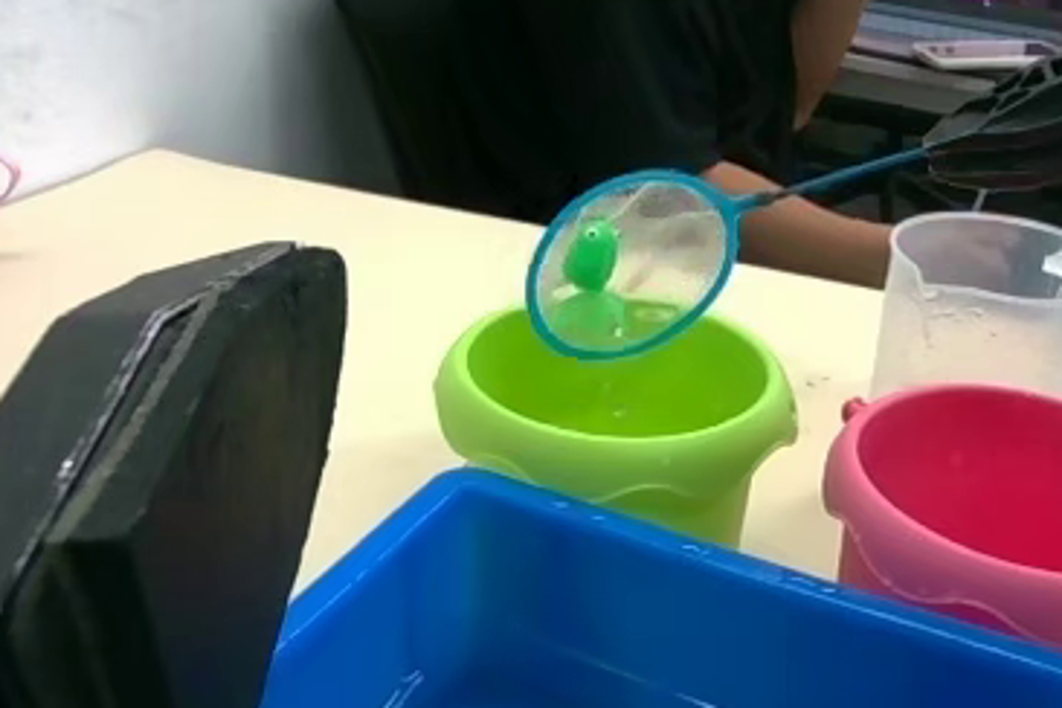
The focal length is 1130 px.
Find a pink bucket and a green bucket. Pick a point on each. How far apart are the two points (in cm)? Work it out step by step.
Pink bucket: at (996, 468), depth ≈ 35.3 cm
Green bucket: at (654, 462), depth ≈ 33.6 cm
Difference in the image plane ≈ 10.7 cm
Depth difference = 35.3 − 33.6 = 1.7 cm
Distance = √(difference in the image plane² + depth difference²) = √(10.7² + 1.7²) = 10.8 cm
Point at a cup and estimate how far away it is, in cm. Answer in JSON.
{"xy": [950, 323], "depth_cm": 36.8}
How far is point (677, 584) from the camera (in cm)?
30.4
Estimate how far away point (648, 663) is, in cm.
31.3
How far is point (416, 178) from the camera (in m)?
0.922
